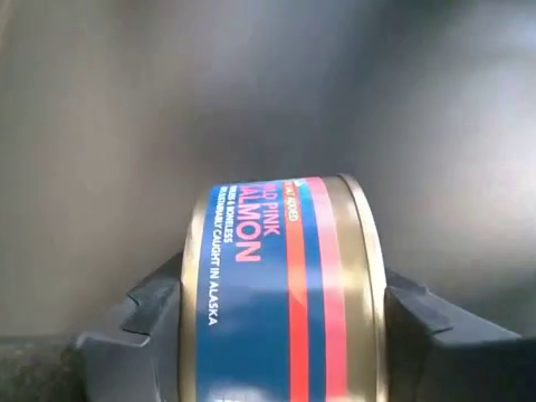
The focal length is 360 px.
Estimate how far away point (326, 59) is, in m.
0.25
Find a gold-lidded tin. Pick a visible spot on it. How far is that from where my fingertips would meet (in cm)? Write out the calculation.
Where the fingertips would meet: pixel (272, 263), depth ≈ 10.9 cm
Gold-lidded tin: pixel (283, 329), depth ≈ 7.4 cm
Ahead = object depth - fingertip depth = 7.4 - 10.9 = -3.5 cm
Right of the fingertips ≈ -0.1 cm
Down from the fingertips ≈ 0.8 cm
Distance = √(ahead² + right² + down²) = √((-3.5)² + (-0.1)² + 0.8²) = 3.6 cm
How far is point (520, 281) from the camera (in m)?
0.24
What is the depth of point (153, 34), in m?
0.22
